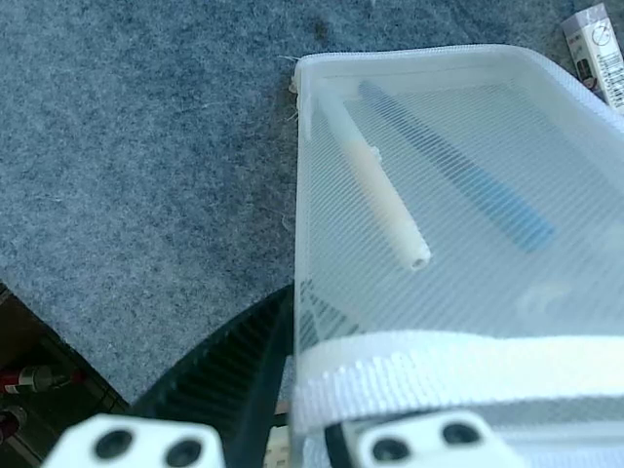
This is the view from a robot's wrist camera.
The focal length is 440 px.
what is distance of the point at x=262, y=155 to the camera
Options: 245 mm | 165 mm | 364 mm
245 mm

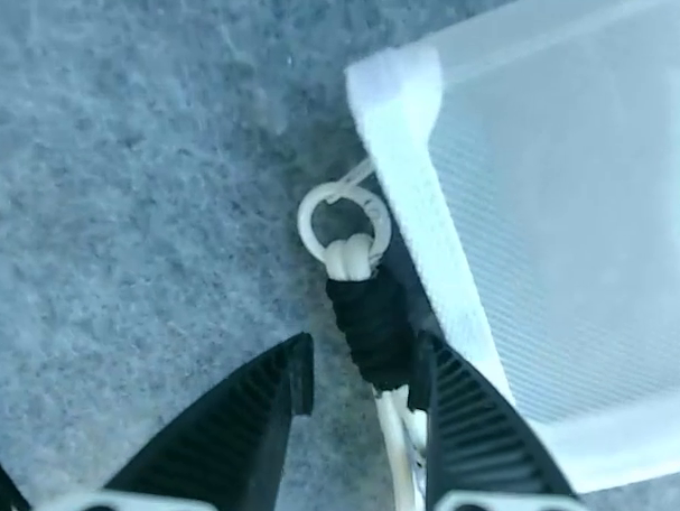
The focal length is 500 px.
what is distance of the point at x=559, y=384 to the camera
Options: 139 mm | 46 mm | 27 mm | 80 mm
139 mm

